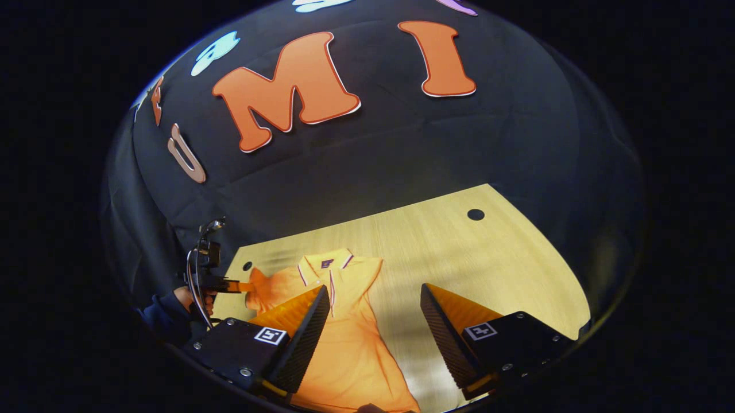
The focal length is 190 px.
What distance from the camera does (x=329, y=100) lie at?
0.35 m

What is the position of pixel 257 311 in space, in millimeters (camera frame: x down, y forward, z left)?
(317, 370, 308)

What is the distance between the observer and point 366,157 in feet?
1.54

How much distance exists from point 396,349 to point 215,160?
72.4cm

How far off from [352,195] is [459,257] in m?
0.36

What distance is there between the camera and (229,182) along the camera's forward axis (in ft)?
1.54

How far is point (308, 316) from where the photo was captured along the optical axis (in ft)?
0.31

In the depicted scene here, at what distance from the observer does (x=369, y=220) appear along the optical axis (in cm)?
61.1

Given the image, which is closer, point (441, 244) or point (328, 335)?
point (328, 335)

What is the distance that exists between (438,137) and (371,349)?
1.888 feet

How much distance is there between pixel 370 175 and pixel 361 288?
34.1 centimetres

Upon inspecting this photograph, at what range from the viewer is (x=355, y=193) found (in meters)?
0.56

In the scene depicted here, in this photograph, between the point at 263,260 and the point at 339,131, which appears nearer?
the point at 339,131

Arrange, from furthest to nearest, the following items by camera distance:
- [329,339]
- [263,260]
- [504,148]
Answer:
[263,260]
[504,148]
[329,339]

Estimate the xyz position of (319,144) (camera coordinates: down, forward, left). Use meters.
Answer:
(-0.193, 0.432, 0.124)

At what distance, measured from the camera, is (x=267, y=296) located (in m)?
0.41

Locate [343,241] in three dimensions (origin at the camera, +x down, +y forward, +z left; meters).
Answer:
(0.105, 0.558, 0.078)

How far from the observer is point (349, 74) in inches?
11.88

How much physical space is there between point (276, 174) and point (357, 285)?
15.97 inches

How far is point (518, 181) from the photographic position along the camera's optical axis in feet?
1.76

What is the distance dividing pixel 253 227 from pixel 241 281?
24.7 centimetres

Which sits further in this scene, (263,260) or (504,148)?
(263,260)

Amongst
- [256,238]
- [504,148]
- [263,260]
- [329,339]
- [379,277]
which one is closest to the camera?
[329,339]
